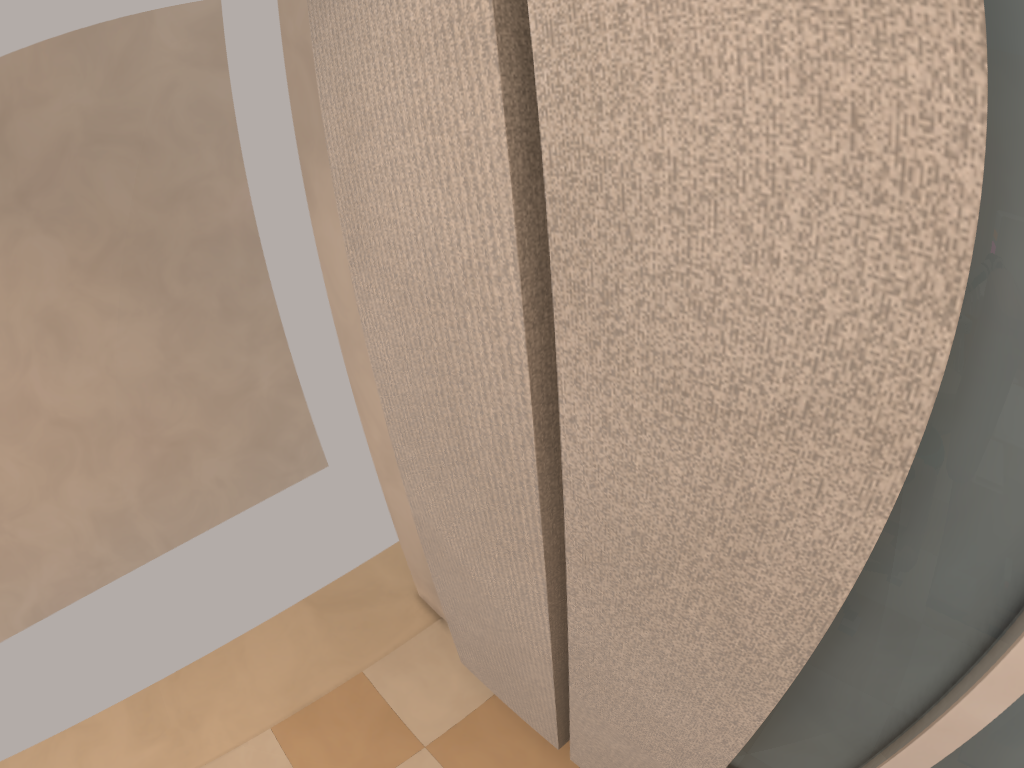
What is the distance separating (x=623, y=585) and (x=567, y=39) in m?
0.685

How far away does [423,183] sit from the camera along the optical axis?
0.648m

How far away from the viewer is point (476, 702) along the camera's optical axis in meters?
1.815

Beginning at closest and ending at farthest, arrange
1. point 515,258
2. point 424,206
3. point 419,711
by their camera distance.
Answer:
point 515,258 → point 424,206 → point 419,711

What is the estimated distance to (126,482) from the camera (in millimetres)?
2358

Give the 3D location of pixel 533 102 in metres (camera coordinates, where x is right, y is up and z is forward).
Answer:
(0.024, 0.318, 0.509)

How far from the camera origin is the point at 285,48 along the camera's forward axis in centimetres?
116.6

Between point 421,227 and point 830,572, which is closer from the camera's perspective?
point 830,572

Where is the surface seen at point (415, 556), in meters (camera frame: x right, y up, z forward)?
(-0.417, -0.746, 2.069)

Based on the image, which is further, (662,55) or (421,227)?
(421,227)

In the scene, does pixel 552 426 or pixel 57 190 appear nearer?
pixel 552 426

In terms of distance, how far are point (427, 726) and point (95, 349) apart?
8.192 ft

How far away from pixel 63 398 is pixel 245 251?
1361 mm

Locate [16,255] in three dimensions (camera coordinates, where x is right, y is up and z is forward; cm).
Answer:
(-249.0, 64.6, 159.8)

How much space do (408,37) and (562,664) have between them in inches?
49.09

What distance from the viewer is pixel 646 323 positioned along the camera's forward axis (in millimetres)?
472

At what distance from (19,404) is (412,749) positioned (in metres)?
2.630

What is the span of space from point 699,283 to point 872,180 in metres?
0.177

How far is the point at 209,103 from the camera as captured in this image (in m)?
2.076

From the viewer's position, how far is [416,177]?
0.655m

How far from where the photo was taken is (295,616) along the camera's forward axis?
225.0 centimetres

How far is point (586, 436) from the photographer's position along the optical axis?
0.610 metres

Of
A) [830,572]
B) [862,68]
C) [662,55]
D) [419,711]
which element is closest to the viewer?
[862,68]
